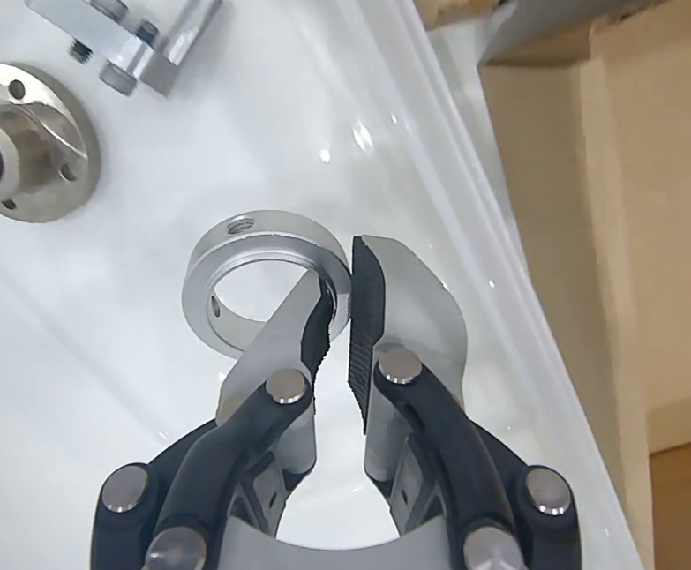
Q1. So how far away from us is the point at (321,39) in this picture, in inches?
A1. 5.2 in

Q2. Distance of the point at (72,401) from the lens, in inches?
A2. 8.7 in

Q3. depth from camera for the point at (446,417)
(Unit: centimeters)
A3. 8.0 cm

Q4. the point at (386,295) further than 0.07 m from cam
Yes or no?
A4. yes

